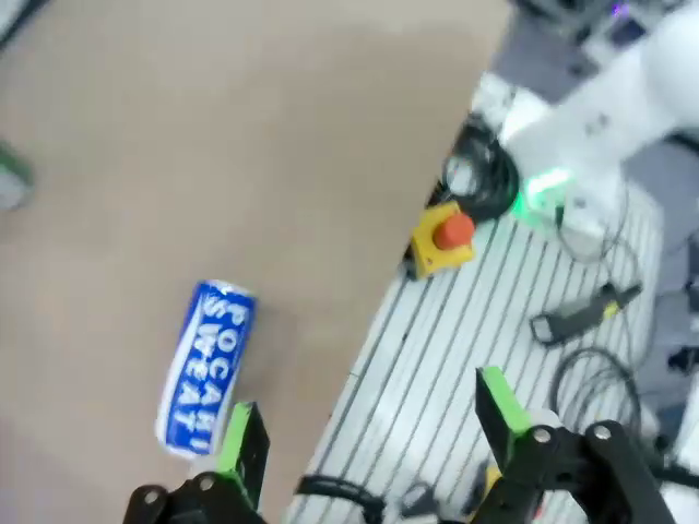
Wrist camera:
Query: Is the camera more than 20 cm away from the surface at (279, 331)? (Y/N)
Result: Y
Query: i need the depth for the surface at (568, 483)
Result: 8.9 cm
Query: Based on this photo, what's the distance between the surface at (393, 67) and the surface at (119, 218)?
Result: 35.9 cm
Query: Please tell me the depth of the surface at (115, 90) as seen from the camera.
Result: 35.8 cm
Query: What distance is the surface at (393, 67) from the camera at?
Result: 43.5 cm
Query: Taking 30 cm as the threshold, is the surface at (666, 299) beyond it from the camera? (Y/N)
Result: Y
Query: The surface at (583, 467) is how far from the camera?
Result: 8.9 cm
